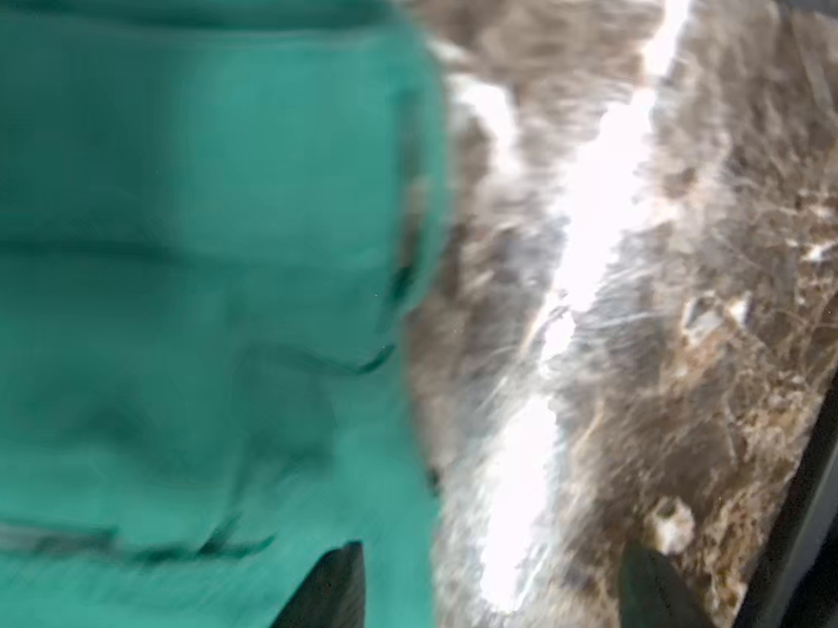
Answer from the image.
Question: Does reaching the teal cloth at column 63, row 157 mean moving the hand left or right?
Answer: Left.

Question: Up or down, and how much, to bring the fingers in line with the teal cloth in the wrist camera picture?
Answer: Up: 56 mm.

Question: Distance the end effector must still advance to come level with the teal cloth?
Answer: 30 mm.

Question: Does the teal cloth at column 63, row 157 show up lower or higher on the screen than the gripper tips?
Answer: Higher.

